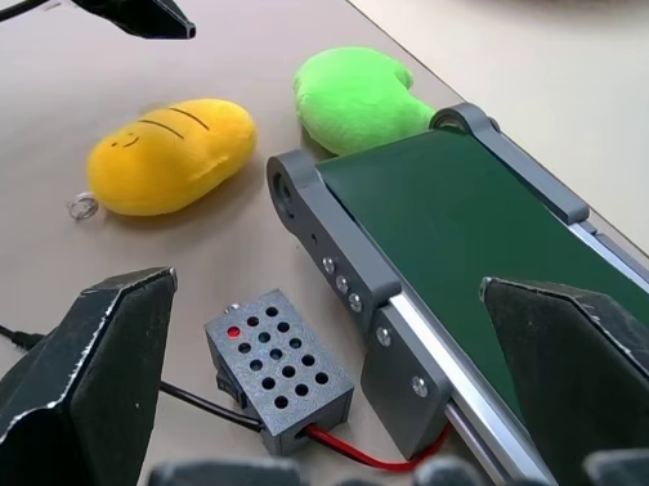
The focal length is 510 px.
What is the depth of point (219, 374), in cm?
22.0
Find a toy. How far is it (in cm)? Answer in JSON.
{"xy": [356, 104], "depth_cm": 31.8}
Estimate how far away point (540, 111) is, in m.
0.400
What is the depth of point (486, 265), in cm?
20.7
